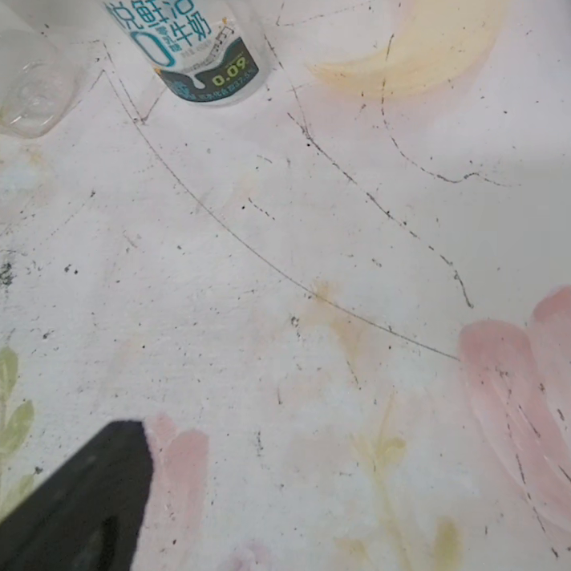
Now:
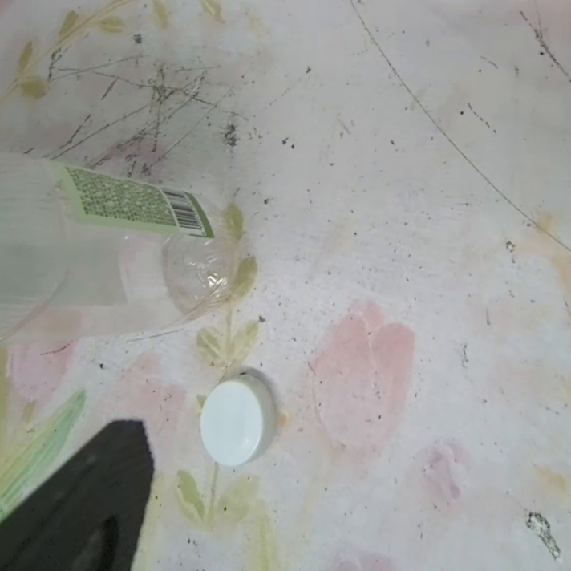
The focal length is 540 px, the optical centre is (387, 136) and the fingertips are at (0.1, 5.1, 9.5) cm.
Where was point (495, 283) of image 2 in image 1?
[283, 361]
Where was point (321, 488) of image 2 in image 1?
out of view
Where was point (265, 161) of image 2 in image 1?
[46, 293]
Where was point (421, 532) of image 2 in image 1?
out of view
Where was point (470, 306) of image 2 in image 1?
[261, 391]
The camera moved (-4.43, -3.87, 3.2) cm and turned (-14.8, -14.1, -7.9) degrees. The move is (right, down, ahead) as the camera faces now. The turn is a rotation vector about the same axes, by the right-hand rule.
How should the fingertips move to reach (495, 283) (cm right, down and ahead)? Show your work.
In image 1: (283, 361)
Lens distortion: small
With the camera's turn undone = (283, 361) rotated by (14.8, 14.1, 7.9) degrees = (402, 201)
Parallax in x = 402 - 495 = -93 px
Pixels from centre = 402 - 387 = 15 px
Depth = (focal length × move right - pixels from centre × move ahead) / parallax = (540 × (-4.43) - 15 × 3.2) / (-93) = (-2392.2 - 48) / (-93) = -2440.2 / (-93) = 26.2 cm
Right of the camera ≈ 5.2 cm
Down from the camera ≈ 6.7 cm
From the fingertips = (right, down, depth) - fingertips = (5.2, 6.7, 26.2) - (0.1, 5.1, 9.5) = (5.1, 1.6, 16.7) cm
Would the fingertips close on that exact spot? no
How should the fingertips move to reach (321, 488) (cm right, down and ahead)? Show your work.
In image 1: out of view, so can't triangulate
Estimated depth ≈ 27.3 cm
Right of the camera ≈ -3.4 cm
Down from the camera ≈ 16.6 cm
From the fingertips = (right, down, depth) - fingertips = (-3.4, 16.6, 27.3) - (0.1, 5.1, 9.5) = (-3.5, 11.5, 17.8) cm
Would the fingertips close on that exact spot? no
